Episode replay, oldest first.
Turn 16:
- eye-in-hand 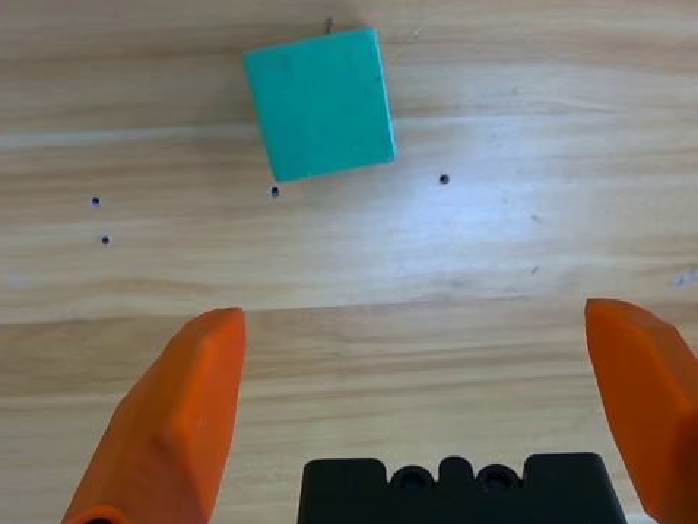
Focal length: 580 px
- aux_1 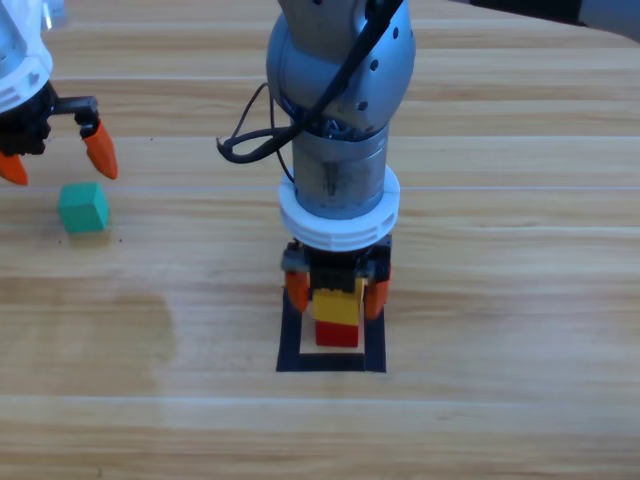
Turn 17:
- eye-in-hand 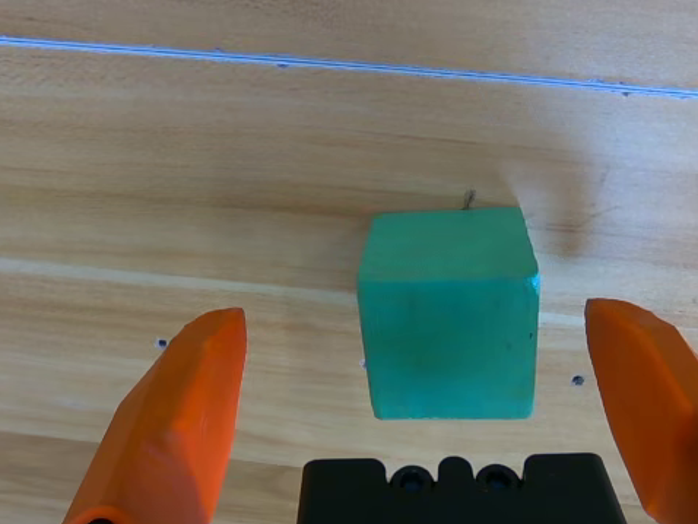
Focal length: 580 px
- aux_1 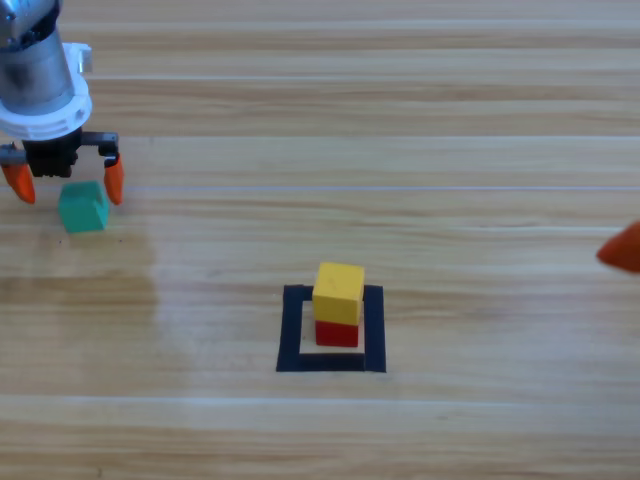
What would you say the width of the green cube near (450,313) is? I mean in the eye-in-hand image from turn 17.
The span of the green cube near (450,313) from edge to edge is 3.9cm.
